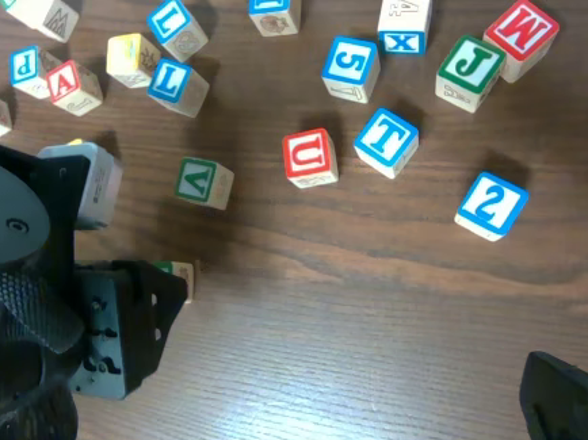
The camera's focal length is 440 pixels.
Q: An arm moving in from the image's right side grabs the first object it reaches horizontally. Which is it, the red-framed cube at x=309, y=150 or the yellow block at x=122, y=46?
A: the red-framed cube
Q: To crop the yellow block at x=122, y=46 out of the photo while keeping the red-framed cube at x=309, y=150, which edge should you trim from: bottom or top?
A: top
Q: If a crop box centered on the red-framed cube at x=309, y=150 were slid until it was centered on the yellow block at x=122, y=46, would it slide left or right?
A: left
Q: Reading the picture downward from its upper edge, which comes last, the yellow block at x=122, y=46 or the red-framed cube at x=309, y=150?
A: the red-framed cube
